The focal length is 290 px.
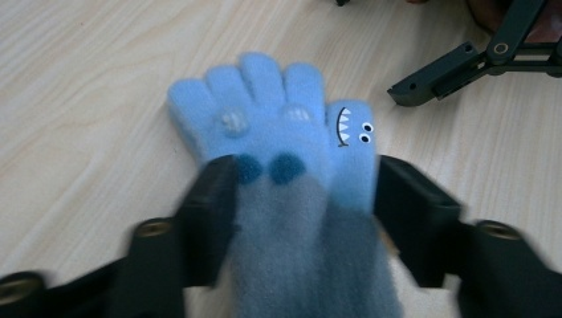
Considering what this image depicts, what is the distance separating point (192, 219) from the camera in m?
0.066

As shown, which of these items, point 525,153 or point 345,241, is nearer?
point 345,241

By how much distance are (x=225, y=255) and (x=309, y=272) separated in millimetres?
27

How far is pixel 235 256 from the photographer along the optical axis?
9.2cm

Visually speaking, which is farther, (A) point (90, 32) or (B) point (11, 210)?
(A) point (90, 32)

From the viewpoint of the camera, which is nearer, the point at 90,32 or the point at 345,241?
the point at 345,241

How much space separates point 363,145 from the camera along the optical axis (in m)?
0.122

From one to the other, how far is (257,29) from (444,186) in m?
0.137

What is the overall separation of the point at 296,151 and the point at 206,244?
5.4 cm

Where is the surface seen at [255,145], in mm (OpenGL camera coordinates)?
(-10, 6, -113)

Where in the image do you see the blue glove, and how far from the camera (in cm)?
(279, 125), 12.1 cm

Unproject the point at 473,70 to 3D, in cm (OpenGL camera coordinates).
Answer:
(9.0, 4.1, -13.3)

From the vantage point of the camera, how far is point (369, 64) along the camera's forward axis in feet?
0.564

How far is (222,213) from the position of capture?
3.04 inches

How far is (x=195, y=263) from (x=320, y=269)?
0.132 feet

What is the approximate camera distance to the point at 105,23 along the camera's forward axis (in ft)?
0.534

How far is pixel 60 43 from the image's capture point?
6.06 inches

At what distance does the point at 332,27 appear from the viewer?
0.181m
